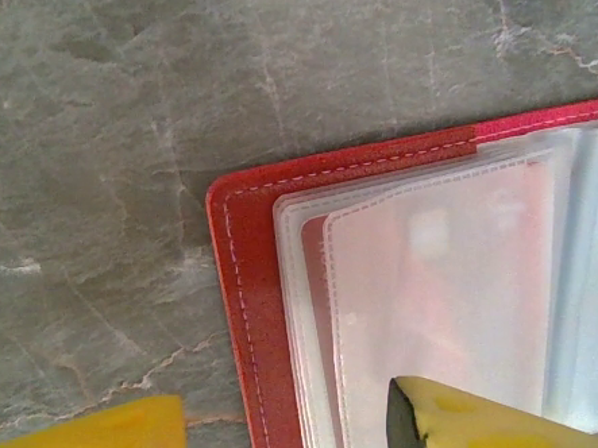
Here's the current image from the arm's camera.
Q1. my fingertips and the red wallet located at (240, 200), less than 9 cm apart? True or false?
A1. True

